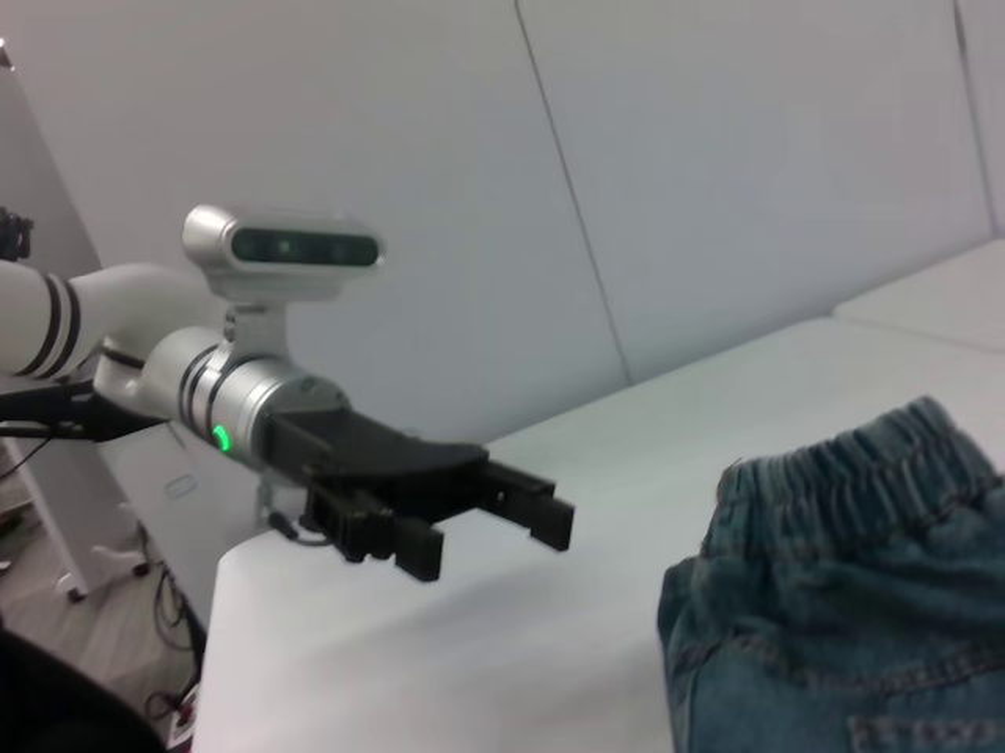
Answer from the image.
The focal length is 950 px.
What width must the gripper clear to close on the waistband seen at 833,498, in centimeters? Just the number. 4.1
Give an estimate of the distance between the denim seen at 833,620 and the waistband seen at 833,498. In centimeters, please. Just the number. 5.0
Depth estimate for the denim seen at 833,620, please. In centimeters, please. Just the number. 37.0
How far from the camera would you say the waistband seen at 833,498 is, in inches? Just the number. 14.1
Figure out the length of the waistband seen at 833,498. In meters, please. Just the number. 0.116
